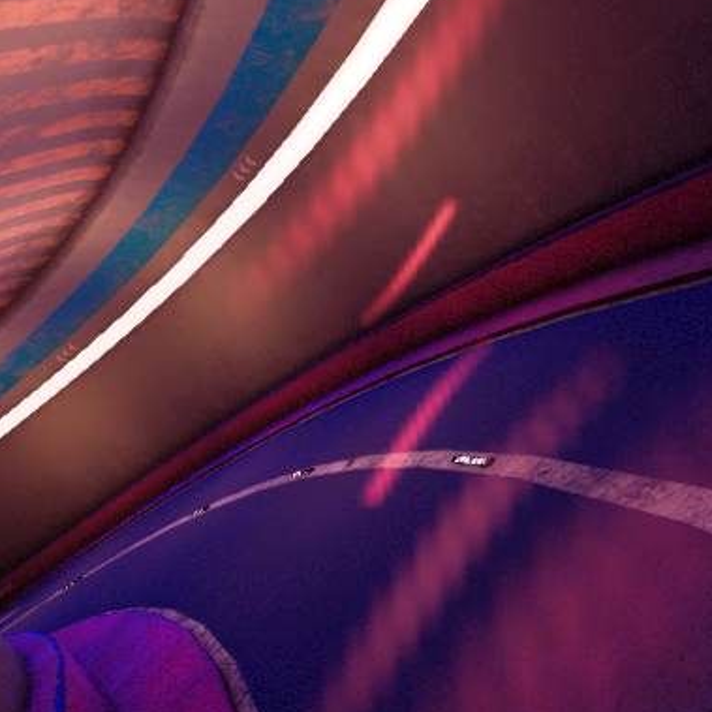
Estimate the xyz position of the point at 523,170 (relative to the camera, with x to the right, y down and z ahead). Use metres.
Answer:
(4.27, -4.73, 14.67)

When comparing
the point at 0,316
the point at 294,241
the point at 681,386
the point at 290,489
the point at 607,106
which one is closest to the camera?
the point at 681,386

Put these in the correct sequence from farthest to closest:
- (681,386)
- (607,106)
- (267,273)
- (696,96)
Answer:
(267,273)
(607,106)
(696,96)
(681,386)

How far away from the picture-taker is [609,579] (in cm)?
560

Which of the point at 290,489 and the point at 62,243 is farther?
the point at 62,243

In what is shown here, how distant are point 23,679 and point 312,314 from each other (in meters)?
16.1

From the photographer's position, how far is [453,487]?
31.9 ft

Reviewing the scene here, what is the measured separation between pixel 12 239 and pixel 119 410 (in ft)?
40.4

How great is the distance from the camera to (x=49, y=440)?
1391 inches

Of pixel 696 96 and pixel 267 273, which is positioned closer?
pixel 696 96

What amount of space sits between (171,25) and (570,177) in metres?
11.0

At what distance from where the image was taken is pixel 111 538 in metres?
32.8

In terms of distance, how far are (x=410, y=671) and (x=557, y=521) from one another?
2317 mm

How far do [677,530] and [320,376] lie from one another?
2083cm

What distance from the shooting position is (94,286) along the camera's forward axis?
29.0m

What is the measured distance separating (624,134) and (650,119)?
0.71 meters

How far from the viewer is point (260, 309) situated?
87.1 ft

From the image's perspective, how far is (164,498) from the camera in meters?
31.8

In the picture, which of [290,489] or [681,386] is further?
[290,489]

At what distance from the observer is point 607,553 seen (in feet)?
19.4

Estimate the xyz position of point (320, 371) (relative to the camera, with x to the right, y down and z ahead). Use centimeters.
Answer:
(-138, 58, 2564)

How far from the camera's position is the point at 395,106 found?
1657cm

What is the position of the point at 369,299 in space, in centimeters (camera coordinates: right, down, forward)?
(59, -215, 2251)
